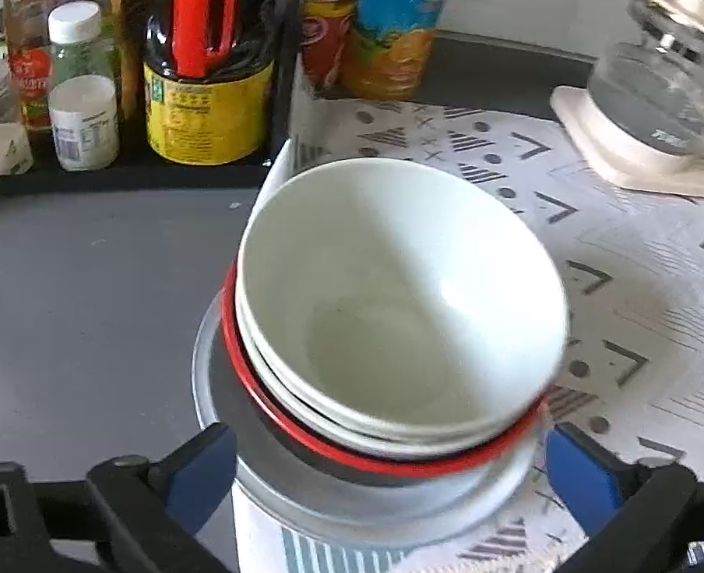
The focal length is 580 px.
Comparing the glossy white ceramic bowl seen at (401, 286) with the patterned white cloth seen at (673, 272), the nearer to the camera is the glossy white ceramic bowl.
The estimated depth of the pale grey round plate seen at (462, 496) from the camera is 11.6 inches.
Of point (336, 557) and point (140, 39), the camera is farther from point (140, 39).
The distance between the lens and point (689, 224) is 21.9 inches.
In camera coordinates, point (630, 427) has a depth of 15.3 inches.
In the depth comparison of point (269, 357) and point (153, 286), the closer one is point (269, 357).
